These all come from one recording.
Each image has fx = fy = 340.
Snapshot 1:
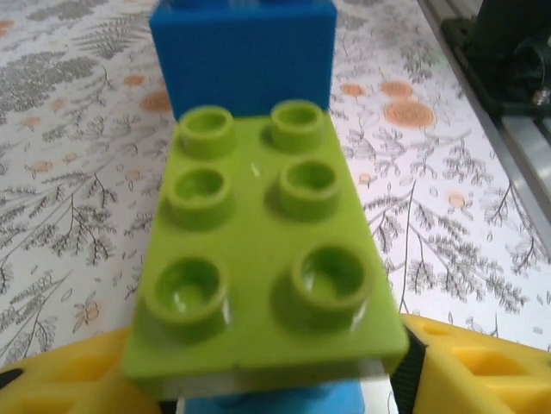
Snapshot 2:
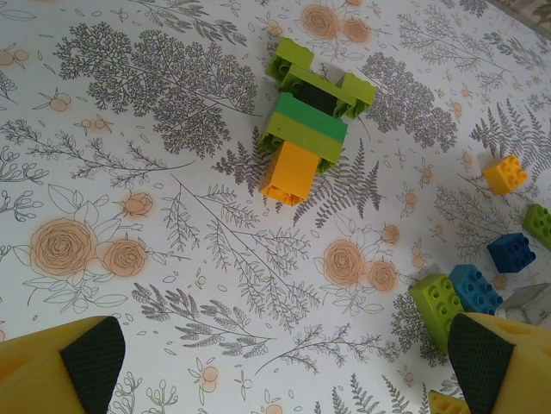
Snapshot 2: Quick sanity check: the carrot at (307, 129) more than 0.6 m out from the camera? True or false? False.
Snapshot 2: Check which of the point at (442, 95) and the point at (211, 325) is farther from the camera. The point at (442, 95).
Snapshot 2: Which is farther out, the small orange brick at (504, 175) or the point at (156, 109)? The small orange brick at (504, 175).
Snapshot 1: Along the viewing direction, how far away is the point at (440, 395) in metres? 0.066 m.
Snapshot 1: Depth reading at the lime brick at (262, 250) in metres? 0.054 m.
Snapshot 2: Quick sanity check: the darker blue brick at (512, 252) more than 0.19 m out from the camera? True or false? True.
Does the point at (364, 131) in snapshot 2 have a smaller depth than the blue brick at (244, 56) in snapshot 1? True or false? False.
